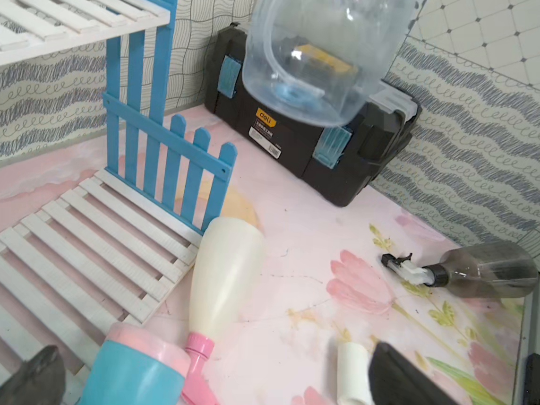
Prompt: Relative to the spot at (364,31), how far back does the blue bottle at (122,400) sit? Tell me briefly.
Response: Approximately 7.2 cm.

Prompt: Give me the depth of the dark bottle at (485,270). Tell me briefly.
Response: Its depth is about 54.0 cm.

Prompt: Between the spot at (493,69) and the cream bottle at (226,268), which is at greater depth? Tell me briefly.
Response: The spot at (493,69) is the farther one.

